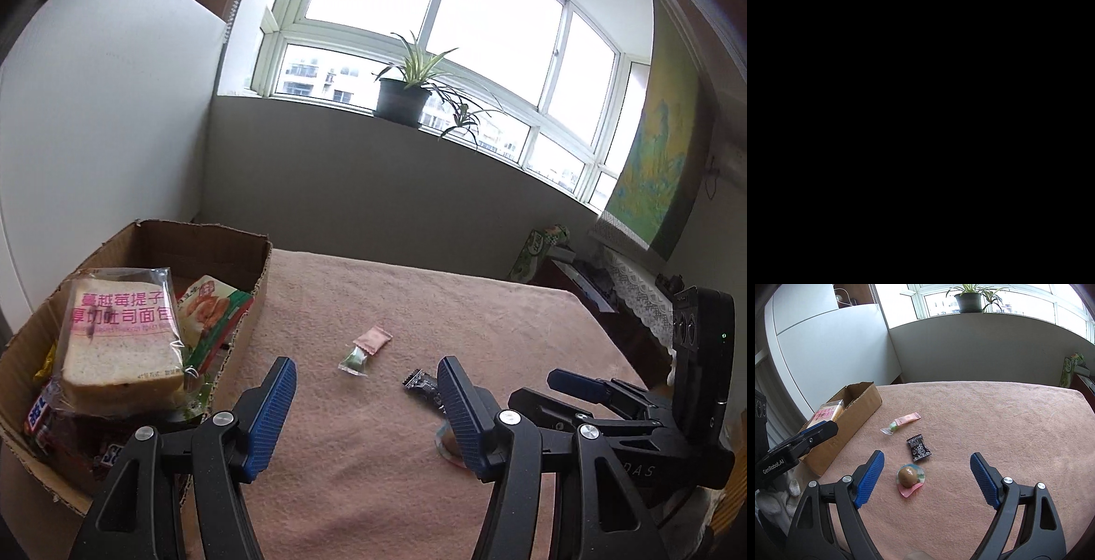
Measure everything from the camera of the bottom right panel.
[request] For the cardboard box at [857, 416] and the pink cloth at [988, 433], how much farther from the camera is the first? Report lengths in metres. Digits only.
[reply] 0.073
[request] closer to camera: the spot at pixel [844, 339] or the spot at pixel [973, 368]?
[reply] spot at pixel [844, 339]
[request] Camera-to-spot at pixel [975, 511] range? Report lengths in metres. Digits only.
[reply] 0.114
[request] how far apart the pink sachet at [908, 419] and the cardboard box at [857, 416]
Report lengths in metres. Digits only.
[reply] 0.120
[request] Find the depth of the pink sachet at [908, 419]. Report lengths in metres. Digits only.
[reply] 0.255
